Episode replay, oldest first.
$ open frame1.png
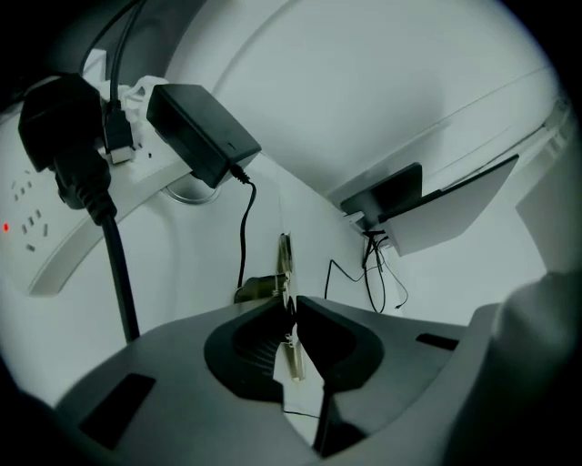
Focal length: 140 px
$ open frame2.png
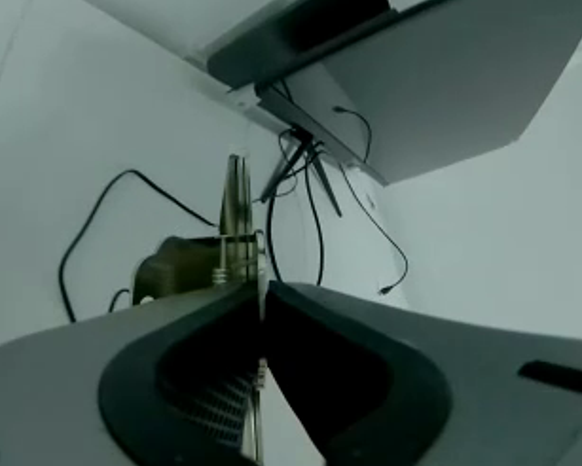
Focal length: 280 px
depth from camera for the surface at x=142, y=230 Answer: Approx. 21.8 cm.
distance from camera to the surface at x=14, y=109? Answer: Approx. 12.9 cm.
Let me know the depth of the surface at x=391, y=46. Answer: Approx. 19.8 cm.
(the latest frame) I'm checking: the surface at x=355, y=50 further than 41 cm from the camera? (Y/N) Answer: N.
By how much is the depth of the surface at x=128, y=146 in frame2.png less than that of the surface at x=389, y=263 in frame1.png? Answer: 67.6 cm.
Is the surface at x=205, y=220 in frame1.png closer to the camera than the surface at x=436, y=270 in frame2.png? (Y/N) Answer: Y.
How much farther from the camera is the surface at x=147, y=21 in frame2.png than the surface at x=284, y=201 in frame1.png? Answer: 8.0 cm.
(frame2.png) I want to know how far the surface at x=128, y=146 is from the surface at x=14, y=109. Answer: Approx. 9.7 cm.
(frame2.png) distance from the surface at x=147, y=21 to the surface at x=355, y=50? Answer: Approx. 31.5 cm.
